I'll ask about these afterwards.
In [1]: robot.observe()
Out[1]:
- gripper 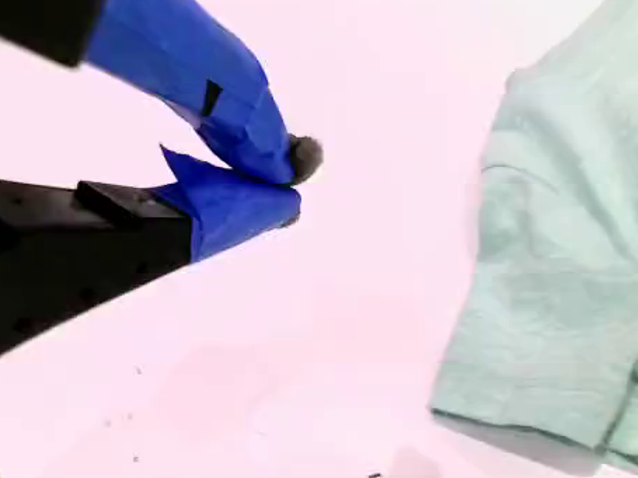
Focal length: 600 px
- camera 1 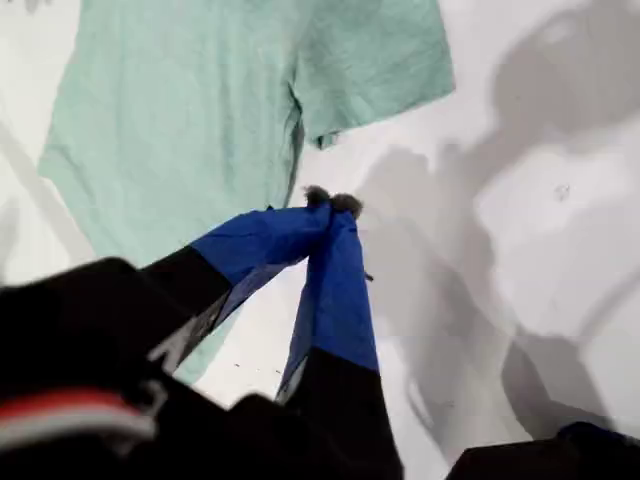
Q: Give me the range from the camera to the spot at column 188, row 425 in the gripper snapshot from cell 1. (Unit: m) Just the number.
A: 0.231
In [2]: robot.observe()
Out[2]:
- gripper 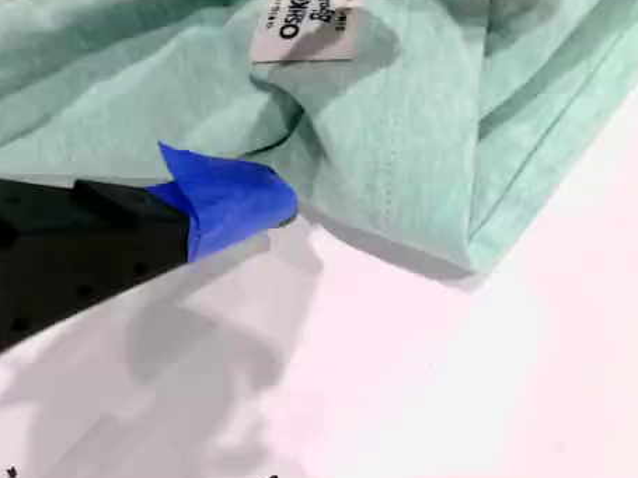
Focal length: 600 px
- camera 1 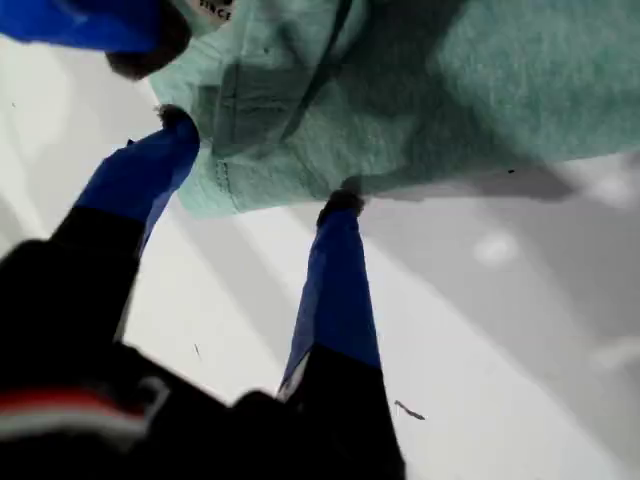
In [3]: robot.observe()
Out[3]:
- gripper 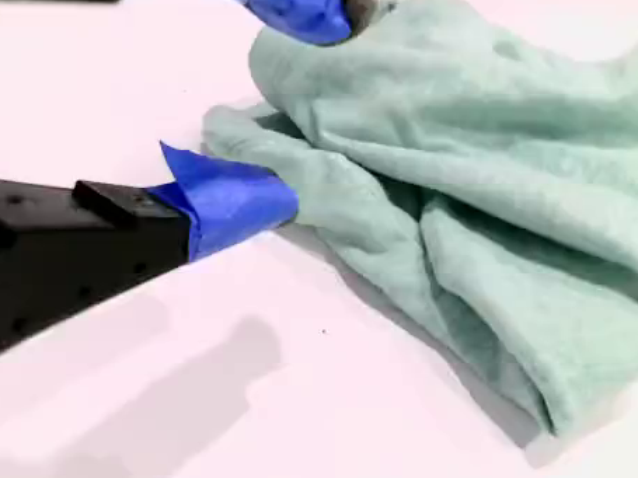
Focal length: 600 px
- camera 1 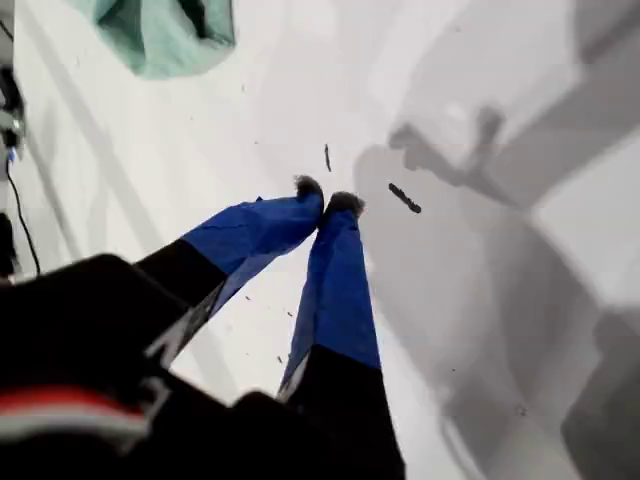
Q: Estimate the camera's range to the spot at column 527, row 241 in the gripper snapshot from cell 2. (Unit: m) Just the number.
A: 0.115
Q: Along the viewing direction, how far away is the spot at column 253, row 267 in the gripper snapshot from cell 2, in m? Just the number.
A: 0.132
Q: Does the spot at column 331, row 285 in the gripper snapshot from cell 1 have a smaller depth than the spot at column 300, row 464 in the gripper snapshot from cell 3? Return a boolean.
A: False
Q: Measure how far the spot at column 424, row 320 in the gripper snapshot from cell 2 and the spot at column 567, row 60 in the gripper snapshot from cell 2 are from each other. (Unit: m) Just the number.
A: 0.062
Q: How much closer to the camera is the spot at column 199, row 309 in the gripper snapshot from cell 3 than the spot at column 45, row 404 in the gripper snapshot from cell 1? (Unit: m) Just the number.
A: 0.134
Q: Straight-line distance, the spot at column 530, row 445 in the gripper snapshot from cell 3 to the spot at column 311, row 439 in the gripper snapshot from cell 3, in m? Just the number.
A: 0.046
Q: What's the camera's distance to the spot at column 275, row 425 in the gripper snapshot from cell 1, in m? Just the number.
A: 0.207
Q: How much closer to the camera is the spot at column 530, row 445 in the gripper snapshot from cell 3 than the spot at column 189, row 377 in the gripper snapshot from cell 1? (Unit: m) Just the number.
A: 0.111
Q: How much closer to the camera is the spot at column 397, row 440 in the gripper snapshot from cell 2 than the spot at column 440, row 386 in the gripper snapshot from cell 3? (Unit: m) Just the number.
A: 0.023
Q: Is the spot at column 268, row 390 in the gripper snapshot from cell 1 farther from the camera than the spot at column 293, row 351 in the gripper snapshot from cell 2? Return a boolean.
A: True
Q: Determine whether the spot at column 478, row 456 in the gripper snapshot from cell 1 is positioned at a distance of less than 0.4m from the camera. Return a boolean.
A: True
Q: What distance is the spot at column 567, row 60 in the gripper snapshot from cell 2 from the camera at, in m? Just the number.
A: 0.115
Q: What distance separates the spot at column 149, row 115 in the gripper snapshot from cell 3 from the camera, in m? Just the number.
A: 0.204
